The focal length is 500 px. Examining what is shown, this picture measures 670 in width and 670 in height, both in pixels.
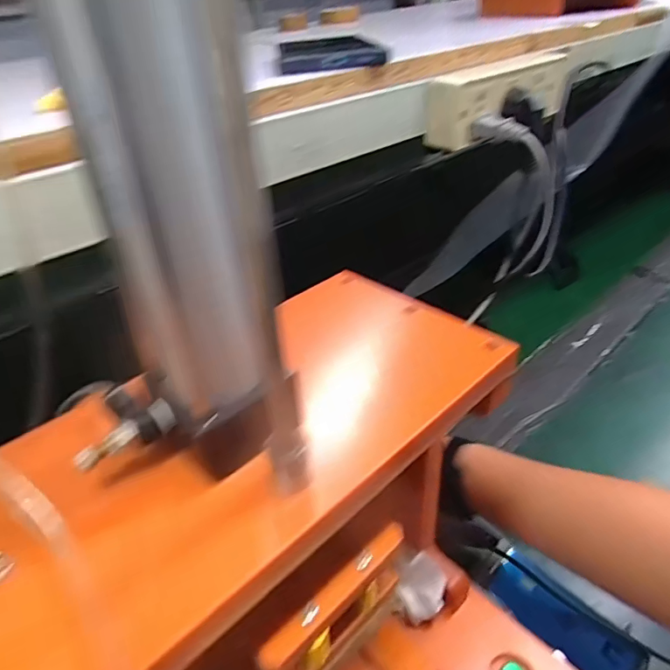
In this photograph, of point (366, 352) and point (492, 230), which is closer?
point (366, 352)

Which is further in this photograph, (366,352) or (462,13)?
(462,13)

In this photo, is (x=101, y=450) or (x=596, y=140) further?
(x=596, y=140)

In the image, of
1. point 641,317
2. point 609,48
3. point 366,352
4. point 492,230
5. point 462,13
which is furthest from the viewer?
point 462,13

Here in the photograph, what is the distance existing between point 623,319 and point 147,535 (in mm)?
851

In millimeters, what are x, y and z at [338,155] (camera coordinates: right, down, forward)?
(2, -128, 357)

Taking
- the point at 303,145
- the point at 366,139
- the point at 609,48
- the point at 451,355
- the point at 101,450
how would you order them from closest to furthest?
the point at 101,450
the point at 451,355
the point at 303,145
the point at 366,139
the point at 609,48

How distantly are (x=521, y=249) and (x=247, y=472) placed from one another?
0.363 m

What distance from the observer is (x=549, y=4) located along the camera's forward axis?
683 mm

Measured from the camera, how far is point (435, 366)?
0.259 m

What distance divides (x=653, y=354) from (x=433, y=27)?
1.078m

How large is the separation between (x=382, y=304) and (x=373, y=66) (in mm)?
185

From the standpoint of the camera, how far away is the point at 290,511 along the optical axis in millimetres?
178

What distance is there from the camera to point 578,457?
929mm

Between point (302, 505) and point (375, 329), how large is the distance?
126mm

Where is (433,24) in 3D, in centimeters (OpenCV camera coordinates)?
(26.9, -84.8, 137.4)

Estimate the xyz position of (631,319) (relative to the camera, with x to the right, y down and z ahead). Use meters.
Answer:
(0.483, -0.025, 0.818)

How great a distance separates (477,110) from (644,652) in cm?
47.5

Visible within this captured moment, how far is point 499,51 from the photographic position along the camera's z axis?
17.34 inches

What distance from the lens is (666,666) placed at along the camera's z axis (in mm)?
425

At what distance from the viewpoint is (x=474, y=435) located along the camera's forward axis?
69.9 centimetres

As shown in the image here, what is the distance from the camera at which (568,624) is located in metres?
0.446

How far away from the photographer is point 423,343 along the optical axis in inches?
10.41
